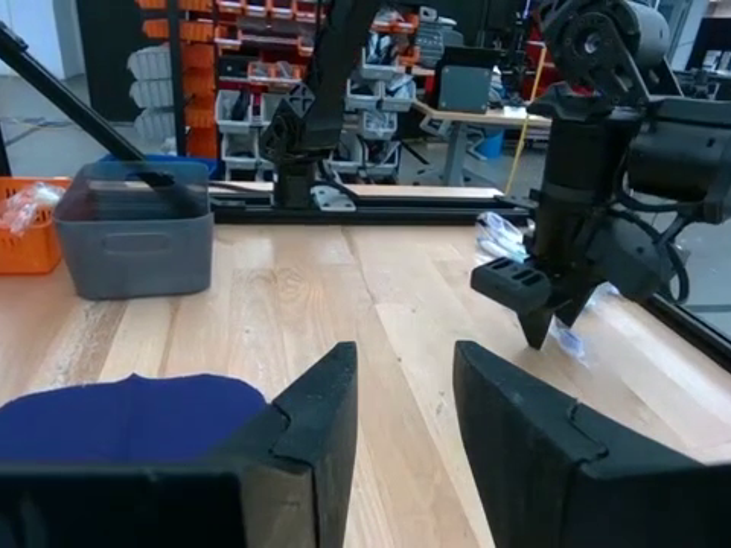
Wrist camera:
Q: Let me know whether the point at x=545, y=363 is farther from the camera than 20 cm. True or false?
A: True.
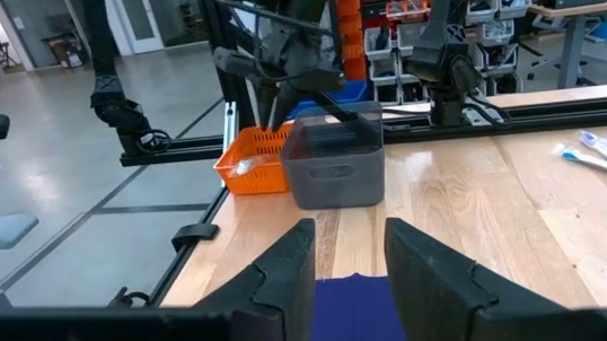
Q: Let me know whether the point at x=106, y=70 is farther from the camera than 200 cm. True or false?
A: False.
